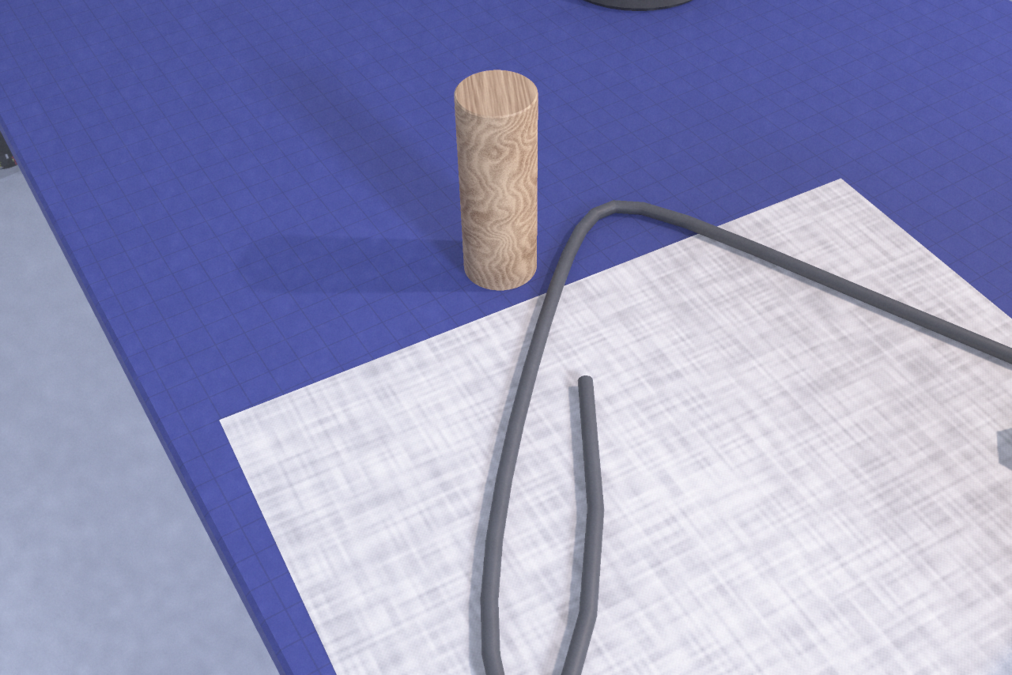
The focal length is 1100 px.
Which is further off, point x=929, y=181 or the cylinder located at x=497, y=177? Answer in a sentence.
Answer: Of point x=929, y=181 and the cylinder located at x=497, y=177, the more distant from the viewpoint is point x=929, y=181.
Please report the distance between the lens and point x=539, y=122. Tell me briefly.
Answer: Point x=539, y=122 sits 55.9 cm from the camera.
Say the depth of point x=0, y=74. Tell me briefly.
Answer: The distance from the camera to point x=0, y=74 is 59.7 cm.
